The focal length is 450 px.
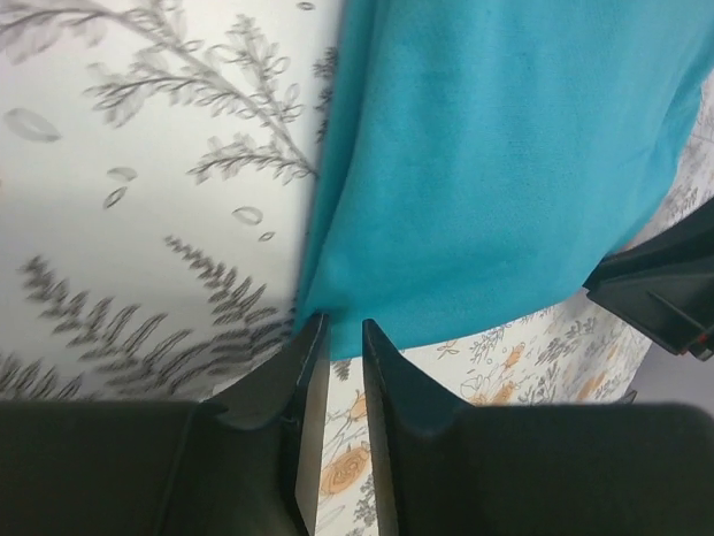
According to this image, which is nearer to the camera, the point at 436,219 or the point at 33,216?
the point at 33,216

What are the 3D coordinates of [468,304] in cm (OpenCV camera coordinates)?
(4.3, 1.4, 17.5)

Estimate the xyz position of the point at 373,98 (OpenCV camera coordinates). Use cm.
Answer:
(0.4, -4.5, 12.0)

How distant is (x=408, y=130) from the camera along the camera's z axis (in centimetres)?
12.6

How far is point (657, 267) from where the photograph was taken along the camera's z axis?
288 millimetres

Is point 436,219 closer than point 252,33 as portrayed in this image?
No

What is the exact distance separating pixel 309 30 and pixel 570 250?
0.14m

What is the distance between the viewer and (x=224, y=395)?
0.08 metres

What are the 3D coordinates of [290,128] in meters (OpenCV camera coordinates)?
(-0.018, -0.037, 0.119)

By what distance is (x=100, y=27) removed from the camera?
8.4 cm

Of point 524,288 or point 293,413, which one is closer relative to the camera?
point 293,413

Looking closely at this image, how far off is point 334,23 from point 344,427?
0.506 feet

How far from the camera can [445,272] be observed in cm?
15.9

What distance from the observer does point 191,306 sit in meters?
0.12

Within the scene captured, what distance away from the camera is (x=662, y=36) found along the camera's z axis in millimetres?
175

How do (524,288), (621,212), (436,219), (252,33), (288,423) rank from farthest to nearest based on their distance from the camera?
(621,212) → (524,288) → (436,219) → (252,33) → (288,423)

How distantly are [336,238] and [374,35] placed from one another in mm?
56

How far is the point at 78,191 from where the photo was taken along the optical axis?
0.301 ft

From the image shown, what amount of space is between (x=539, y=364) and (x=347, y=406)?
0.671 ft

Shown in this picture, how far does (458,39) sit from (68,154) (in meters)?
0.10

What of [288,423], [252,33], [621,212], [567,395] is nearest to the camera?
[288,423]

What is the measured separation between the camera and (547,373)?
0.36 m

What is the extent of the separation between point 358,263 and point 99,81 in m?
0.08
